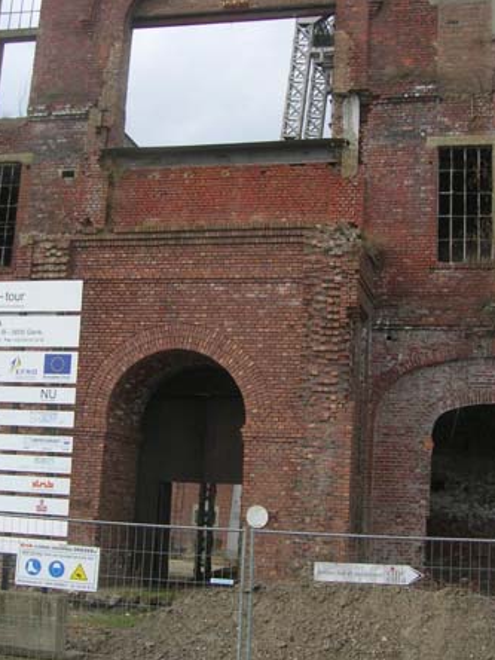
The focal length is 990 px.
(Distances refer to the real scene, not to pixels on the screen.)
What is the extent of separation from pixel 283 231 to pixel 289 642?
6.68 m

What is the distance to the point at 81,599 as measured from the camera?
1162 centimetres

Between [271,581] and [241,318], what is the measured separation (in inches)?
155

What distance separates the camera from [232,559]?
20.3 meters

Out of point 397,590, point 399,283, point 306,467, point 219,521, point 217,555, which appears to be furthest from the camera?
point 219,521

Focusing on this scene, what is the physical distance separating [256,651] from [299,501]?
4.21 m

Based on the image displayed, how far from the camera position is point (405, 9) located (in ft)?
60.2

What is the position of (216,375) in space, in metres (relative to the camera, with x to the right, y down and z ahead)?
(-0.57, 0.82, 17.90)

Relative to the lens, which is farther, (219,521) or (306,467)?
(219,521)

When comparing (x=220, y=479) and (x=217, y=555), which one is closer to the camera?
(x=220, y=479)

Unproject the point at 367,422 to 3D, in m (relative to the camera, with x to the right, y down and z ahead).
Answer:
(1.99, 1.54, 16.42)

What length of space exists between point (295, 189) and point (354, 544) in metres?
6.40

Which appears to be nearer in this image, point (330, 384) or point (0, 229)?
point (330, 384)

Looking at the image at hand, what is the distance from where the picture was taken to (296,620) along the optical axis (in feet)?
35.5

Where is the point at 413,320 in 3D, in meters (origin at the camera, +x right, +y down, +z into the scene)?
(2.85, -0.17, 16.96)

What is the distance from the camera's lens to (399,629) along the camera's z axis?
1053 cm

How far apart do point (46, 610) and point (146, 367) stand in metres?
6.27

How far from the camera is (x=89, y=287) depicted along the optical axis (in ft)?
52.2

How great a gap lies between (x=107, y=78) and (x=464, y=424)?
31.5 ft

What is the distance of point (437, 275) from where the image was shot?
17.1 meters

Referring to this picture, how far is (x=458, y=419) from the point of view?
721 inches

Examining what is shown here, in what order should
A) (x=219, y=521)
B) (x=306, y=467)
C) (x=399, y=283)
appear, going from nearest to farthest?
(x=306, y=467) < (x=399, y=283) < (x=219, y=521)

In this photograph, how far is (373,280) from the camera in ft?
55.6
